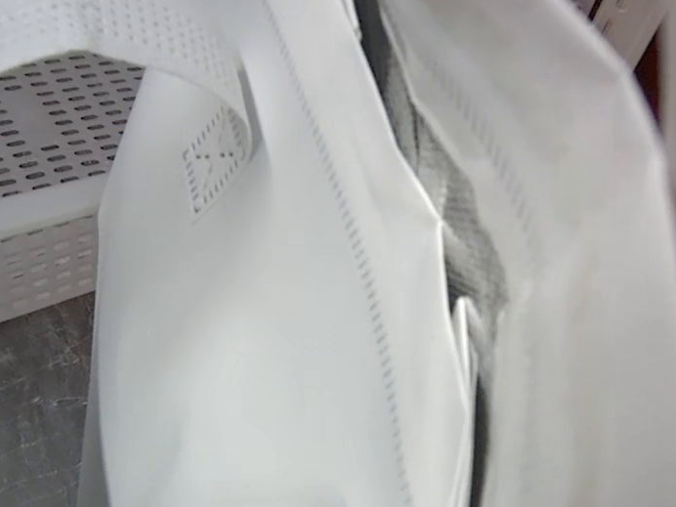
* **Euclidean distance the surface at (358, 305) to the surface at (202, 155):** 7.7cm
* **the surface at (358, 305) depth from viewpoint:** 10.4cm
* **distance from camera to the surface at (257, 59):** 14.4cm
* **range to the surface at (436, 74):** 8.3cm
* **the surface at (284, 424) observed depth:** 11.9cm
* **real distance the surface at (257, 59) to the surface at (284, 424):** 7.0cm
